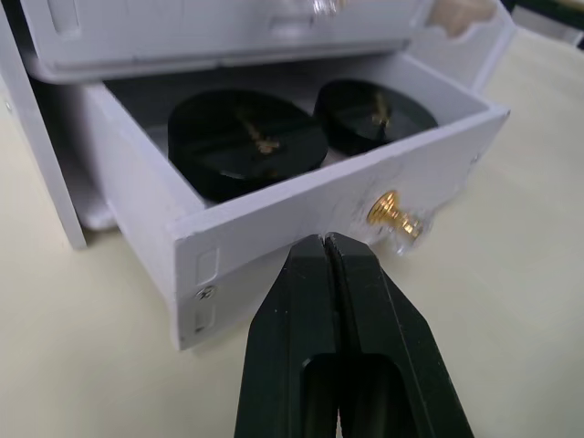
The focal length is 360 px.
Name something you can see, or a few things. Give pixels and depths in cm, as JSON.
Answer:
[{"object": "gold knob", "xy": [392, 211], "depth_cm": 11.6}]

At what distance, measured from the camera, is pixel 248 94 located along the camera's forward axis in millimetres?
136

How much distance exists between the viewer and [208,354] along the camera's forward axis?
10.6 centimetres

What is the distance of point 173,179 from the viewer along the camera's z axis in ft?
0.259

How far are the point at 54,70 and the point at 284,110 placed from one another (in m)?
0.073

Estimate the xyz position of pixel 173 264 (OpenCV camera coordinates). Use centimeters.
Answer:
(-2.4, 1.0, 7.3)

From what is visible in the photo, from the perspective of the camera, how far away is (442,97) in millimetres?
160

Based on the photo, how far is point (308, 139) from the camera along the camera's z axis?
125 millimetres

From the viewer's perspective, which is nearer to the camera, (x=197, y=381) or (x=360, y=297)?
(x=360, y=297)

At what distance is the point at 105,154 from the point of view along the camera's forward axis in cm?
10.3

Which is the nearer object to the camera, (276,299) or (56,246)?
(276,299)

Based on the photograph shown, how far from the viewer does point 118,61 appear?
3.67 inches

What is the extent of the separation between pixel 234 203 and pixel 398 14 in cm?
12.1

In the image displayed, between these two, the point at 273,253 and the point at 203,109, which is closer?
the point at 273,253

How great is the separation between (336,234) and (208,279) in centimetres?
3.4

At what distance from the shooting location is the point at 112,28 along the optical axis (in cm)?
8.7

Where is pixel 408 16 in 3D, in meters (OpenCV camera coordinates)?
(0.050, -0.085, 0.152)

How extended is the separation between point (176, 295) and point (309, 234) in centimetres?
3.8
